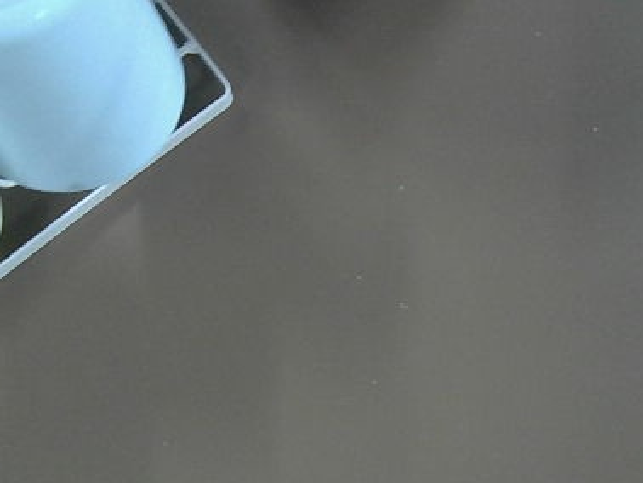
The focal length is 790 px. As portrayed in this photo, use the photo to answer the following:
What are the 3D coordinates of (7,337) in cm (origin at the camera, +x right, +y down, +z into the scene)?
(-13.1, 4.1, 33.6)

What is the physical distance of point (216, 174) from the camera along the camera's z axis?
1.127 ft

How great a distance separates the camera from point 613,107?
0.350 metres

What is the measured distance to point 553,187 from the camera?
13.64 inches

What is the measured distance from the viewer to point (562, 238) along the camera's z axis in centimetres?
34.5

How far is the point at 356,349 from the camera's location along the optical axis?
33.9 centimetres

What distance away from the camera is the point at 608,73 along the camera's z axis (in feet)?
1.151

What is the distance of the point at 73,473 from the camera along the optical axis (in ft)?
1.091

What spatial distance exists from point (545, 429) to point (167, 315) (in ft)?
0.559

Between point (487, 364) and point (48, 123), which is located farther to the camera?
point (487, 364)

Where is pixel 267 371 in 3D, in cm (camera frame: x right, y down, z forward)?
(-2.3, 5.6, 33.8)

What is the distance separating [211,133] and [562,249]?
0.161 metres

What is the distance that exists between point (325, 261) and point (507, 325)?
84mm

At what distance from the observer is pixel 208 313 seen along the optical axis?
1.112 ft

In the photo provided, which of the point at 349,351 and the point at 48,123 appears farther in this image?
the point at 349,351

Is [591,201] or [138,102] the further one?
[591,201]

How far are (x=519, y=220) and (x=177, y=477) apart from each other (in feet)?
0.604

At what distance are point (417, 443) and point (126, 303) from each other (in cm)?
13.8

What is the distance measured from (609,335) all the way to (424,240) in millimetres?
92

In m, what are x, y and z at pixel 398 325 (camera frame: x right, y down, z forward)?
(0.034, 0.037, 0.341)

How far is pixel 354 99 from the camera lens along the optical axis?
13.68 inches
